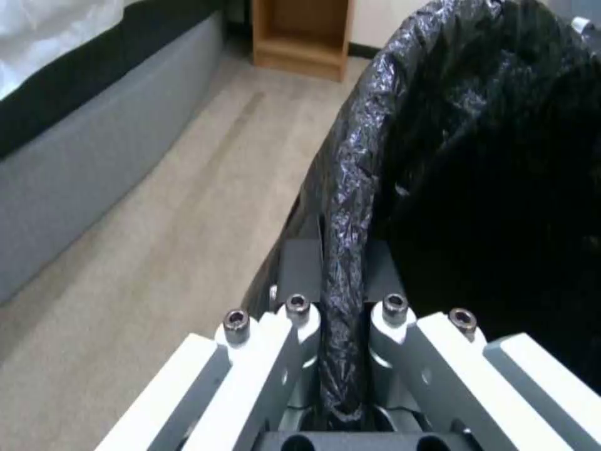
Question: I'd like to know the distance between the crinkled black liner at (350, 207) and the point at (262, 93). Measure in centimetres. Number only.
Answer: 118.2

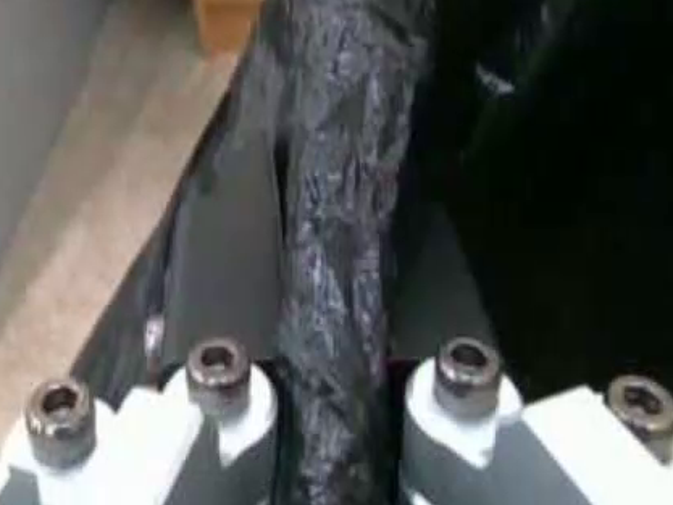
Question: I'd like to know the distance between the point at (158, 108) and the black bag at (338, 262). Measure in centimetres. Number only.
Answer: 79.3

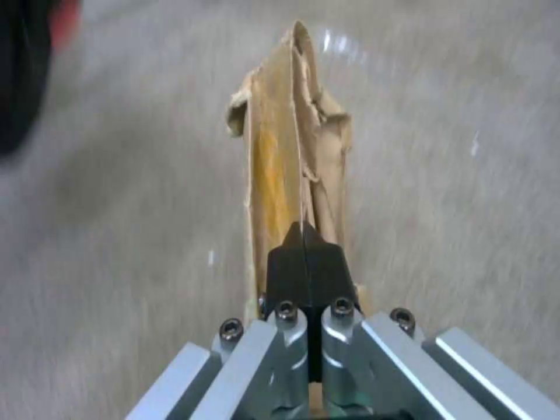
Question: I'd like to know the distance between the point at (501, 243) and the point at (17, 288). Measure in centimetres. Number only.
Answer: 55.0

